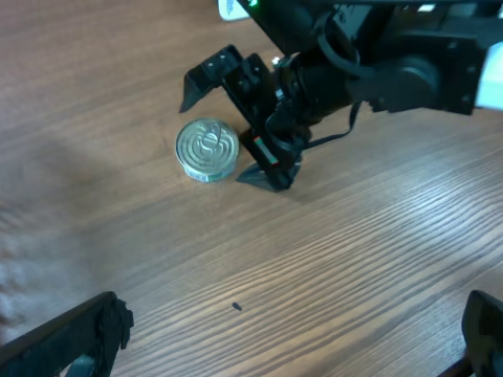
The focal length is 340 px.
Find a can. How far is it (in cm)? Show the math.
Position in the image: (208, 150)
Edge pixels: (207, 118), (207, 181)
Apparent size = 181 − 118 = 63 px
Actual size ≈ 7.8 cm
Distance from the camera = focal length × actual size ÷ apparent size = 340 × 7.8 ÷ 63 = 42.1 cm
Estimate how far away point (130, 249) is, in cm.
39.3
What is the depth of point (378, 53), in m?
0.198
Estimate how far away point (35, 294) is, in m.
0.363
